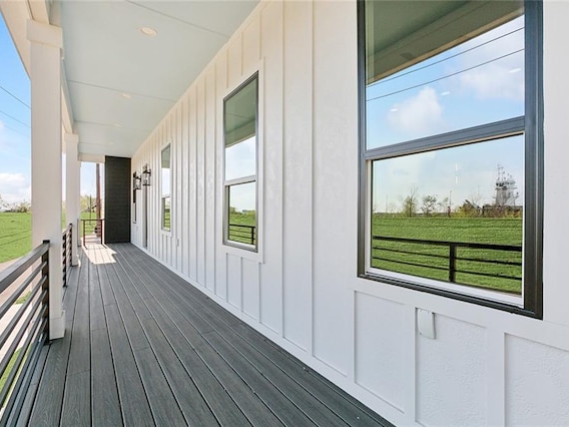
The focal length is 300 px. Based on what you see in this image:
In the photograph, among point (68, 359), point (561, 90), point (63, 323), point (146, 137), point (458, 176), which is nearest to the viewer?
point (561, 90)

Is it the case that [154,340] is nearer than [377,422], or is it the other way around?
[377,422]

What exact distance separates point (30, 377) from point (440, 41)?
3239 mm

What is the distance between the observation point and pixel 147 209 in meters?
7.73

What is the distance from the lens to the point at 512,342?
1.11 metres

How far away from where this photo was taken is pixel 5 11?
2.53 metres

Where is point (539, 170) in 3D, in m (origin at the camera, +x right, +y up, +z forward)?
(0.94, 0.16, 1.06)

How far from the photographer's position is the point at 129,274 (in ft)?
17.4

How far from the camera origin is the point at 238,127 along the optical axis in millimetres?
3271

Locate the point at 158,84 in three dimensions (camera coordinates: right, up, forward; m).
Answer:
(-1.88, 1.94, 4.52)

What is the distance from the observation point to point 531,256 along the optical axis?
3.57ft

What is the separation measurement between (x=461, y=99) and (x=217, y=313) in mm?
2959

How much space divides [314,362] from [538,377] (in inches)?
53.4

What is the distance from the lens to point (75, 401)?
1798mm

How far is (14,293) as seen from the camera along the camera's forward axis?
180 cm

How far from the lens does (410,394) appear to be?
148 centimetres

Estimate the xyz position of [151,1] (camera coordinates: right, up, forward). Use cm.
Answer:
(-119, 191, 271)

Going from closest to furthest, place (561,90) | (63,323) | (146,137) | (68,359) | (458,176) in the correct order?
(561,90) → (458,176) → (68,359) → (63,323) → (146,137)

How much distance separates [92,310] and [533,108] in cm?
416

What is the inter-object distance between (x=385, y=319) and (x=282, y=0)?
2.52 metres

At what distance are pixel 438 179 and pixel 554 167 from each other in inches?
24.0

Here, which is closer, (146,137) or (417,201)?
(417,201)

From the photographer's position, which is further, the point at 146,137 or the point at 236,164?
the point at 146,137
